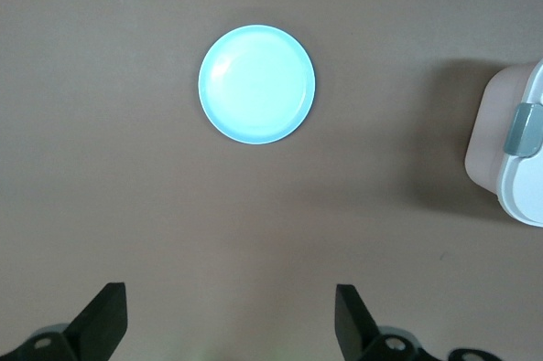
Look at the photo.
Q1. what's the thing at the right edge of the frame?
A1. It's a pale plastic container with a blue-grey clip on its side, partly cut off by the frame.

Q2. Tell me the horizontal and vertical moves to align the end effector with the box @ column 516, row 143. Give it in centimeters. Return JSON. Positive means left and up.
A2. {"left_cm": -33.6, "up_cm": 7.1}

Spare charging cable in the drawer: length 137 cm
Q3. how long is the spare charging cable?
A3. The spare charging cable is 137 cm long.

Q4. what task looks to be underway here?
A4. The open gripper may be about to pick something up, but nothing is held yet and the exact task isn't clear.

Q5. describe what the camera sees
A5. Two black gripper fingers at the bottom edge face a plain grey-beige surface with a light blue round disc, plate-like in shape, and a pale clip-lid container partly in view on the right.

